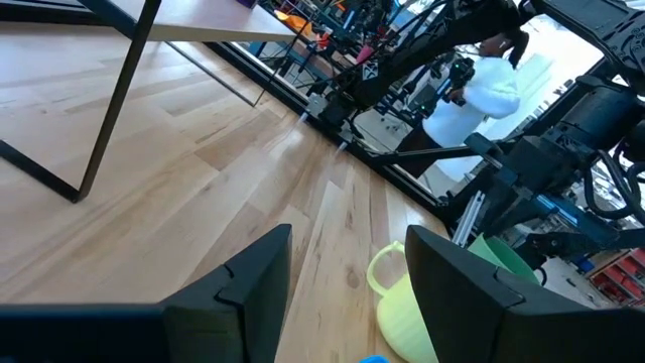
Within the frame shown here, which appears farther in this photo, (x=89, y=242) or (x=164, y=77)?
(x=164, y=77)

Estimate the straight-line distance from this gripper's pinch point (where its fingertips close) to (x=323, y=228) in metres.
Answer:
0.321

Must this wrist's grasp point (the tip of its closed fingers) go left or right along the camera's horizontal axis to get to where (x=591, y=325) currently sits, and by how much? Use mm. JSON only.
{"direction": "right", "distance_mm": 25}

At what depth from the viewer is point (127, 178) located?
0.290 meters

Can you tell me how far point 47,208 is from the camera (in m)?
0.225

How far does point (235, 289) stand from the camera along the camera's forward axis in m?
0.062

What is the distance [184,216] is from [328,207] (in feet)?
0.740

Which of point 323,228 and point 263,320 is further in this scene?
point 323,228

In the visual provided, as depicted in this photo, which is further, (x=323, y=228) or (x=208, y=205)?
(x=323, y=228)

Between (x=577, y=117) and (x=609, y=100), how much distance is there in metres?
0.034

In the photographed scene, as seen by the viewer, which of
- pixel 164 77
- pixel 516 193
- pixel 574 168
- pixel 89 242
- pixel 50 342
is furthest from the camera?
pixel 164 77

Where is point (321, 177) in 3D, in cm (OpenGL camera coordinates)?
(-0.5, 1.0, -54.7)

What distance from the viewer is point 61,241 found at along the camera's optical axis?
0.704 ft

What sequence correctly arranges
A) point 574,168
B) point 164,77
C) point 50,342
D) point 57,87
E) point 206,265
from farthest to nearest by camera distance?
point 164,77, point 574,168, point 57,87, point 206,265, point 50,342

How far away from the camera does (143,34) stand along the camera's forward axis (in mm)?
184

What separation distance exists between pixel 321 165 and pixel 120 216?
0.369 metres

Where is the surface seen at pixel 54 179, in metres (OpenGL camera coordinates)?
(-0.204, 0.003, -0.244)

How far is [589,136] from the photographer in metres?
0.375

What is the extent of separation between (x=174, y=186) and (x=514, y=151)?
1.337 ft

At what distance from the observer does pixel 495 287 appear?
6.5 cm

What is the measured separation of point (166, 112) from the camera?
41.1 centimetres

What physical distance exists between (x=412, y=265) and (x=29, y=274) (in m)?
0.221

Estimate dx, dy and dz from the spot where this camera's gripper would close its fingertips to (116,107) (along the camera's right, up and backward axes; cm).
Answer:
(-14.4, 6.9, -9.9)

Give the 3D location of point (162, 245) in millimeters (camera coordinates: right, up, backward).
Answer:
(-130, -49, -260)

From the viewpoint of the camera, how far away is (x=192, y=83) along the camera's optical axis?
0.520m

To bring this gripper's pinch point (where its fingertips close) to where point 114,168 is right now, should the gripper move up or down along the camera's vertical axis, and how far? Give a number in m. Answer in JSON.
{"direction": "up", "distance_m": 0.033}

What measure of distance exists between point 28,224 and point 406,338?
0.322 m
